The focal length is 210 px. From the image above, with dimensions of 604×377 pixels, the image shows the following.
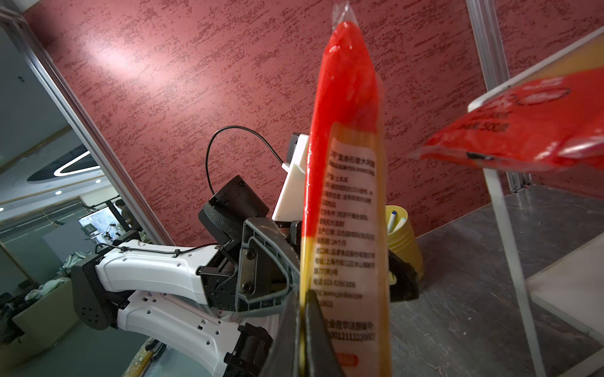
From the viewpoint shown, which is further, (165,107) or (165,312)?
(165,107)

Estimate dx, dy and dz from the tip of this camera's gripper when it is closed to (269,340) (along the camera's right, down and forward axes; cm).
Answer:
(-5.3, 22.2, 29.7)

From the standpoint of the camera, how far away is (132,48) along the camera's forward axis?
1.751 ft

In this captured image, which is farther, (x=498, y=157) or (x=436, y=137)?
(x=436, y=137)

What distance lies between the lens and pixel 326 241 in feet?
0.28

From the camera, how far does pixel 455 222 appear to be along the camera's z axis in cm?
57.5

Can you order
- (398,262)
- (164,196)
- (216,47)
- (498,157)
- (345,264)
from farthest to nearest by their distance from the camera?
(164,196)
(216,47)
(398,262)
(498,157)
(345,264)

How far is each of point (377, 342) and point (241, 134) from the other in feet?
1.86

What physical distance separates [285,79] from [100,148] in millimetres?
524

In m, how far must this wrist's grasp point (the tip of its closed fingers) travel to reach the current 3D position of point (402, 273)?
0.08

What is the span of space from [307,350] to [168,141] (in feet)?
2.14

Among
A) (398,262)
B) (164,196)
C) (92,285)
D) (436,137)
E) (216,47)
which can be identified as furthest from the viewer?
(164,196)

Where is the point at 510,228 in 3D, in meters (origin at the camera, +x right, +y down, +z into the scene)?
(0.201, 0.040, 0.201)

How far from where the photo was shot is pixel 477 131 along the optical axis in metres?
0.13

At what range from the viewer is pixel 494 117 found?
0.13m

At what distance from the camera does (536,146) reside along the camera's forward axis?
100 millimetres

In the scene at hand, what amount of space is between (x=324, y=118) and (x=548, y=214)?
0.67m

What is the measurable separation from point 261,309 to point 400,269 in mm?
91

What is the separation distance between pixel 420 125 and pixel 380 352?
62.8 cm

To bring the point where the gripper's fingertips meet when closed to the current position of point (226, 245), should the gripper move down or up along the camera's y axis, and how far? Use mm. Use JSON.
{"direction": "down", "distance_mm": 22}

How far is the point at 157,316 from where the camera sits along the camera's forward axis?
0.35 meters

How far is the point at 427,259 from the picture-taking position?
519 mm

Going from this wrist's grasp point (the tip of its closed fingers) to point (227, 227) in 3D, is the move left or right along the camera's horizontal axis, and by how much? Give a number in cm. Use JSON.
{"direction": "left", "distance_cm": 8.3}

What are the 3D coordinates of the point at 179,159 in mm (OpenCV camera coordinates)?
(-336, -63, 599)

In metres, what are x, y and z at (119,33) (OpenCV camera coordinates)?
(-0.445, -0.347, 0.525)

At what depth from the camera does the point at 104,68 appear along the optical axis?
0.54 metres

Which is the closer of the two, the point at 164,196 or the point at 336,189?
the point at 336,189
